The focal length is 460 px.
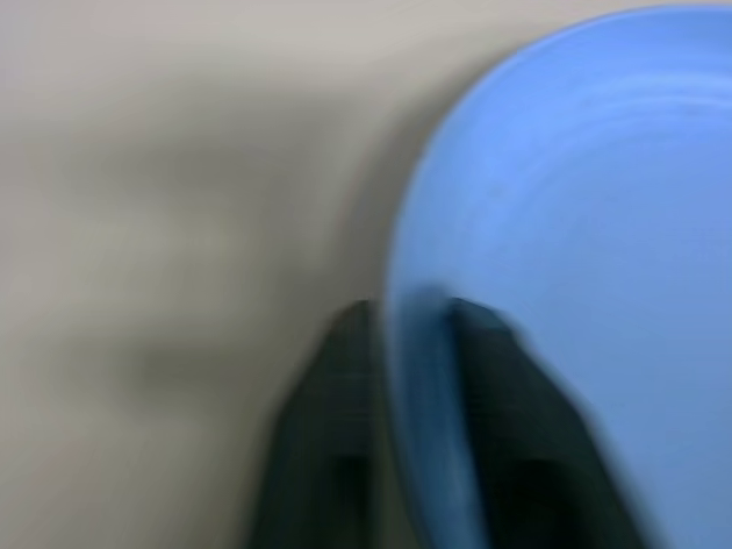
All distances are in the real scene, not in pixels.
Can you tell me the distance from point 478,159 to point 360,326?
0.185 ft

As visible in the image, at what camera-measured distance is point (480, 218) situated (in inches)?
4.41

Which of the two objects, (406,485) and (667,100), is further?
(667,100)

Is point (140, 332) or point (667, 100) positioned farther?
point (667, 100)

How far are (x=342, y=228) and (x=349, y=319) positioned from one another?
0.103 ft

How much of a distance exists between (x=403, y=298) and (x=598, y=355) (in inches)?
1.98

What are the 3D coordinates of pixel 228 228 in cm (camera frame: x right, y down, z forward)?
(-3.2, -1.1, 10.6)

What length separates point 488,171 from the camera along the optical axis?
0.114 m

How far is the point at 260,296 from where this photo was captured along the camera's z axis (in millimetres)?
102

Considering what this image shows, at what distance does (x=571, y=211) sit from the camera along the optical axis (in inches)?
4.66

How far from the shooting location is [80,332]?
9.4 cm

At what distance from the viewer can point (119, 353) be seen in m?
0.094

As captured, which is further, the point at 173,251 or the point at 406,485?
the point at 173,251

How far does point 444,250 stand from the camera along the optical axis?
4.22 inches

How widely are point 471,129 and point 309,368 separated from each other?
7.2 centimetres

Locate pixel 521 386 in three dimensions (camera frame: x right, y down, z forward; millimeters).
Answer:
(24, 17, 71)

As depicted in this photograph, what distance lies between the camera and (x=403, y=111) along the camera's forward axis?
0.121 metres
